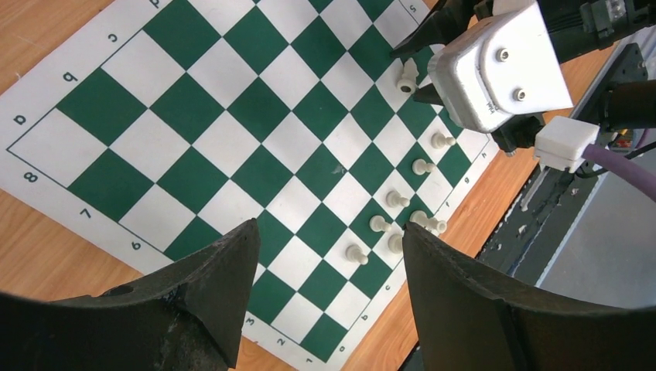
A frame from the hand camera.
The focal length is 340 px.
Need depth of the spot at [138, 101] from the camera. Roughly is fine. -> 228 millimetres.
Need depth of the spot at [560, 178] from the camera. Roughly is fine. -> 451 millimetres.
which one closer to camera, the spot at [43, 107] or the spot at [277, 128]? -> The spot at [43, 107].
